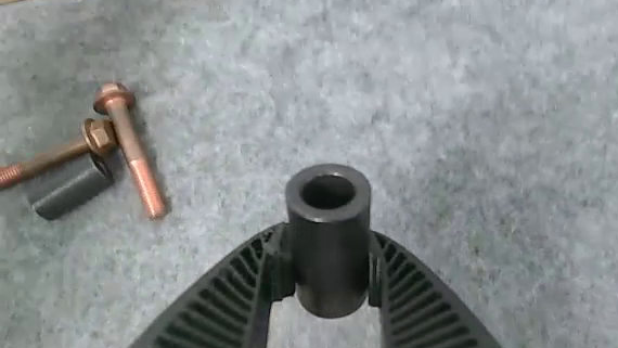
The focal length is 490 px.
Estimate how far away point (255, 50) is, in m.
0.272
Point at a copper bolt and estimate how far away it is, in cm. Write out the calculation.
Pixel: (114, 99)
Opposite edges: (105, 84), (163, 199)
Size in the image = √((163 − 105)² + (199 − 84)²) = 129 px
Actual size ≈ 6.6 cm
Distance = focal length × actual size / size in the image = 490 × 6.6 / 129 = 25.1 cm
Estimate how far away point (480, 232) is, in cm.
23.0
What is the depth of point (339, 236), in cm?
11.0
